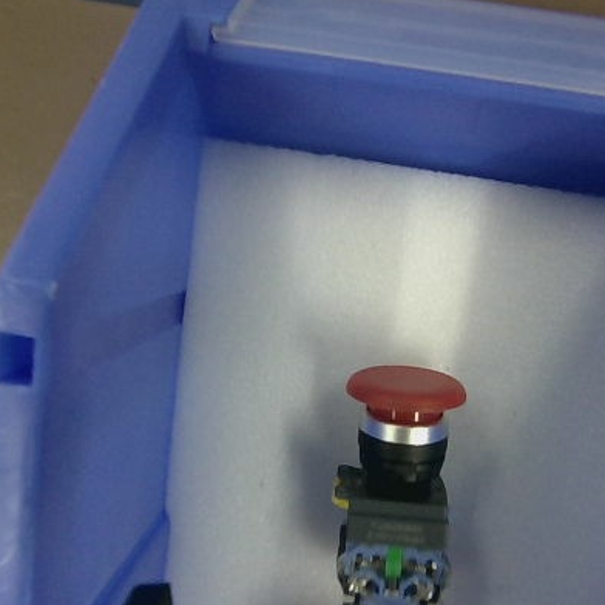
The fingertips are 0.130 m off the table.
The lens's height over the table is 0.280 m.
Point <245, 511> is 0.031 m above the table.
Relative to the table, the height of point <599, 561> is 0.031 m.
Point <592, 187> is 0.032 m above the table.
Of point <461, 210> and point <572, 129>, point <461, 210> is lower.
